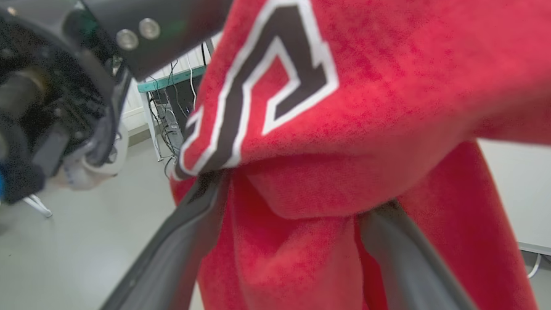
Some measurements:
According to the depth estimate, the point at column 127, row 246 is 119.4 centimetres from the camera.
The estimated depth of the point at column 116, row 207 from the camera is 154.1 centimetres.
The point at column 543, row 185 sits 54.6 centimetres from the camera.
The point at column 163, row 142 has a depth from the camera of 209.5 centimetres.
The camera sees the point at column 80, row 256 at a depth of 119.3 centimetres.
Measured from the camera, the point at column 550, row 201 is 55.0 centimetres away.
